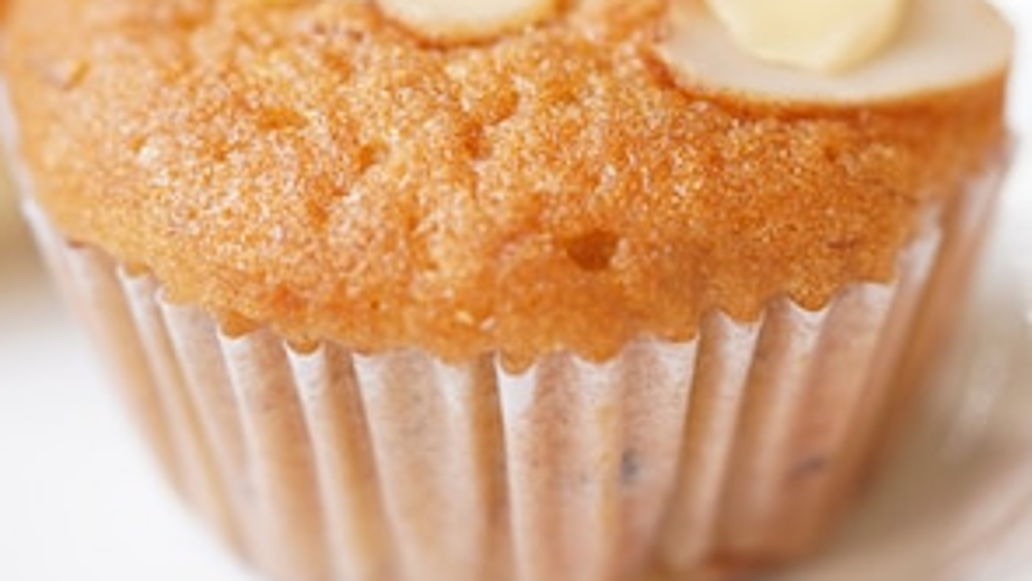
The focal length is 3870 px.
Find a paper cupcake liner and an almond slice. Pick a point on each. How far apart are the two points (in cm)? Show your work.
Paper cupcake liner: pixel (526, 442), depth ≈ 23.2 cm
Almond slice: pixel (883, 78), depth ≈ 23.6 cm
Difference across the image ≈ 3.1 cm
Depth difference = 23.6 - 23.2 = 0.4 cm
Distance = sqrt(difference across the image^2 + depth difference^2) = sqrt(3.1^2 + 0.4^2) = 3.1 cm
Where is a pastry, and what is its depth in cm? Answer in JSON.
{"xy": [505, 173], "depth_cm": 22.9}
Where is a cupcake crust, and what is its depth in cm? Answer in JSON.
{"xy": [453, 131], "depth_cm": 23.1}
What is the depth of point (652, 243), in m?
0.227
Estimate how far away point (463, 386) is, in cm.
22.9
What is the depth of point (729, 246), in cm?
22.8
